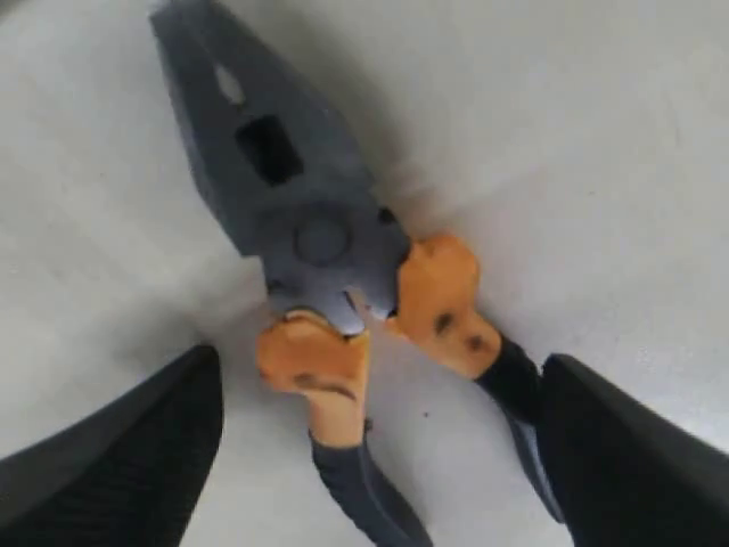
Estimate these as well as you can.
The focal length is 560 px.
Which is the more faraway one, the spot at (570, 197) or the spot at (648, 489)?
The spot at (570, 197).

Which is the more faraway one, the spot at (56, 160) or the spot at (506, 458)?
The spot at (506, 458).

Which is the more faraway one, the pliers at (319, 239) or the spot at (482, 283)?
The spot at (482, 283).

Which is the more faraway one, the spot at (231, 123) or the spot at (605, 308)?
The spot at (605, 308).

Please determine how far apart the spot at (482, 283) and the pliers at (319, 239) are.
4.2cm.

